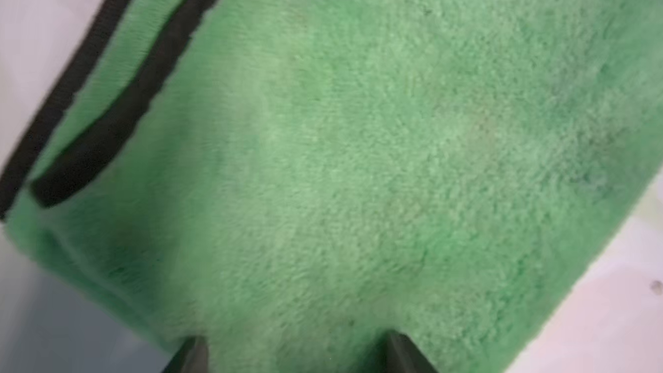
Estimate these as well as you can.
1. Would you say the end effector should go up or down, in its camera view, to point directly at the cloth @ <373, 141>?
Up
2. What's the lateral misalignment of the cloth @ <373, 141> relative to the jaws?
Right by 22 millimeters
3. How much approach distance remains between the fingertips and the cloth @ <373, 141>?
Approximately 28 millimeters
